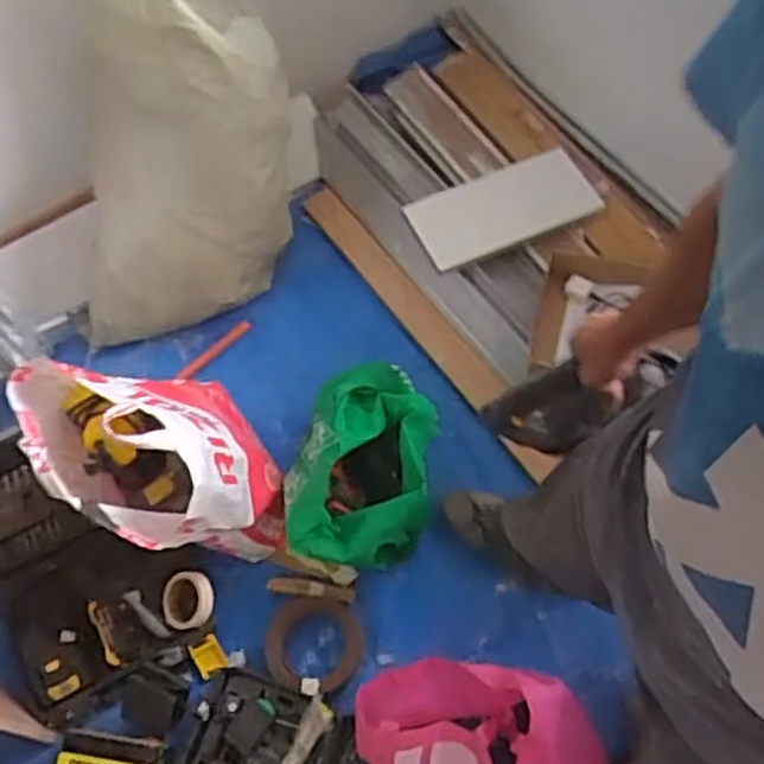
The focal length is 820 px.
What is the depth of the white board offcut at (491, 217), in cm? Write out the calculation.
Opposite edges: (418, 240), (584, 176)
Physical size: about 35.1 cm
Apparent size = sqrt((584 - 418)^2 + (240 - 176)^2) = 178 px
Depth = focal length * physical size / apparent size = 820 * 35.1 / 178 = 161.7 cm
